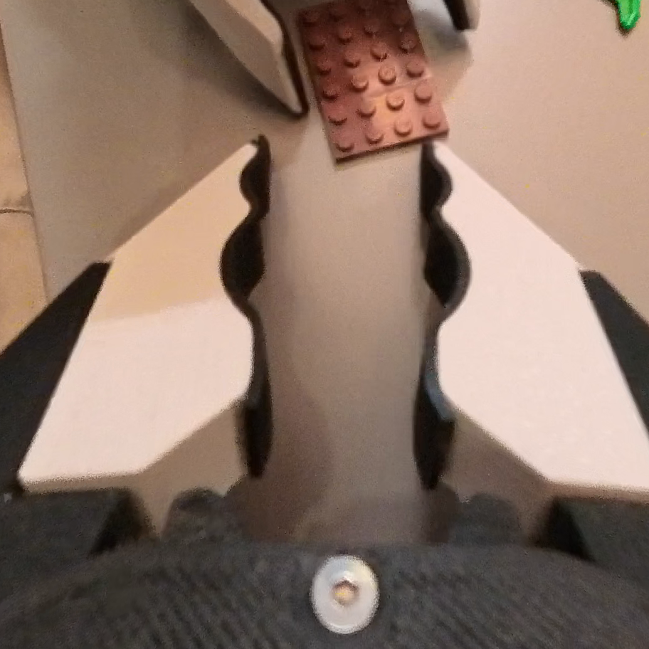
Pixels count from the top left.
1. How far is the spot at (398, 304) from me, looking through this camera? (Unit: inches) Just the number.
5.8
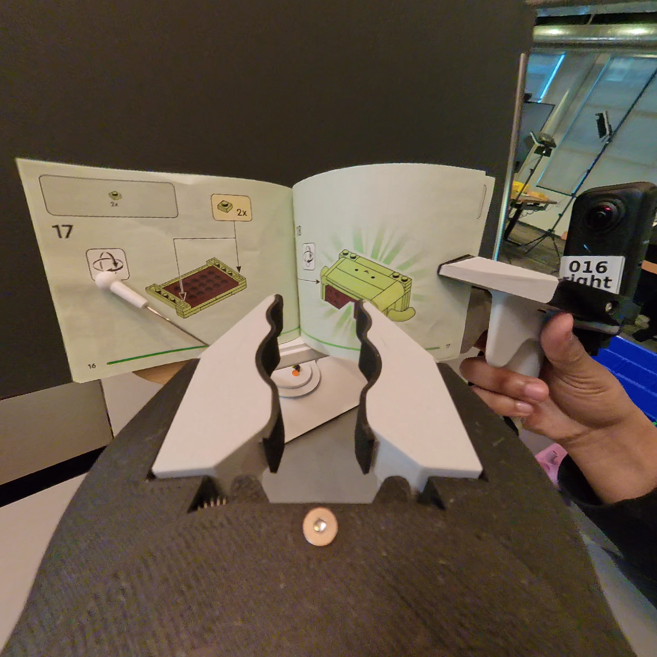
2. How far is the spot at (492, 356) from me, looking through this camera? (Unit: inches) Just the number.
6.8
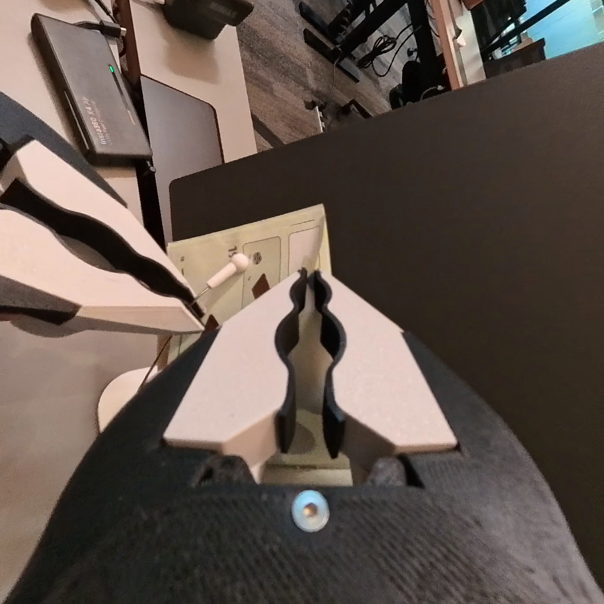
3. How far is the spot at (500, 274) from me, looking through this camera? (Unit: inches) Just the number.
4.9
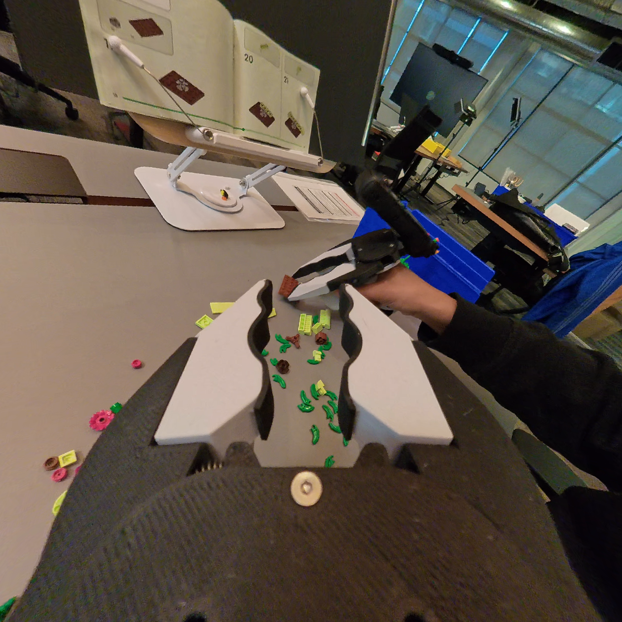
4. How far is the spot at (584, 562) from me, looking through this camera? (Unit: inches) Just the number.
10.7
